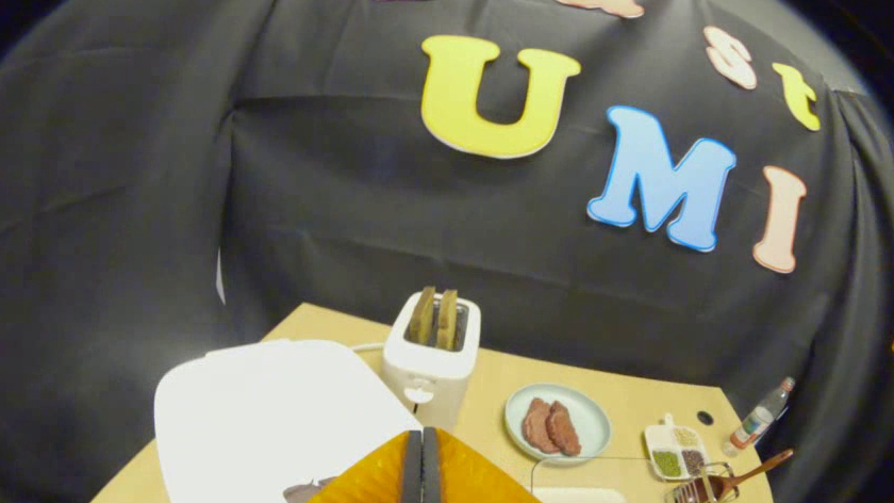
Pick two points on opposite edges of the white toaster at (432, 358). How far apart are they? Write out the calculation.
True size ≈ 13.7 cm
Opposite edges: (384, 343), (471, 371)
Size in the image = sqrt((471 - 384)^2 + (371 - 343)^2) = 91 px
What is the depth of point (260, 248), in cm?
88.4
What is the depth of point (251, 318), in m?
0.992
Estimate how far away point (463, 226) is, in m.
0.764
